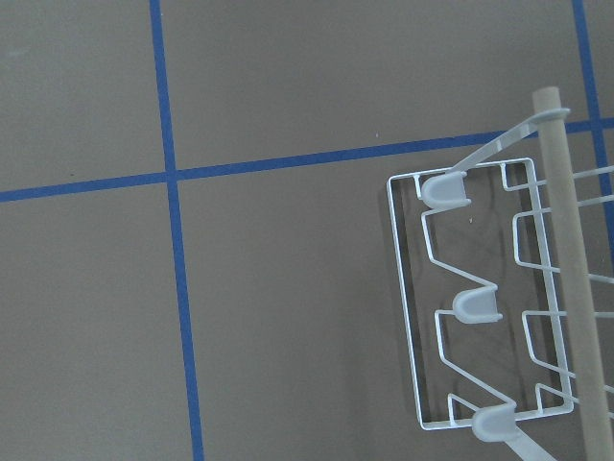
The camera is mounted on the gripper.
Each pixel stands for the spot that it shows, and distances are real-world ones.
Query: I'm wondering how far point (443, 399) is from point (278, 17).
Result: About 0.391 m
Query: depth of point (188, 344)
Result: About 0.418 m
Query: Looking at this photo, what's the depth of point (323, 425)?
Result: About 0.408 m
Query: Is point (278, 17) less than 1 m out from the lens? Reply YES or NO.
Result: YES
